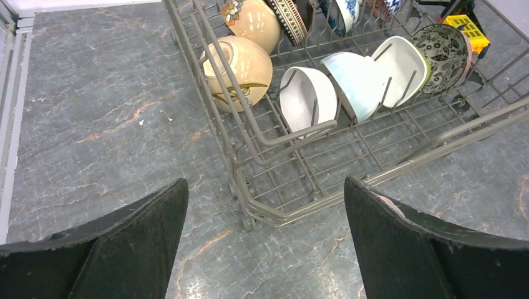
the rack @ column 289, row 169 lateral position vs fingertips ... right by 37 millimeters
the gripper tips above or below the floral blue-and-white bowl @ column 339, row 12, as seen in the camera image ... below
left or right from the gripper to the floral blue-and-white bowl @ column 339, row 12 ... right
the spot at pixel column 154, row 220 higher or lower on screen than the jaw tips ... lower
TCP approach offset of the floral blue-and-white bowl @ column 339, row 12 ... 409 millimeters
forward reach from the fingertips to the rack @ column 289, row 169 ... 176 millimeters
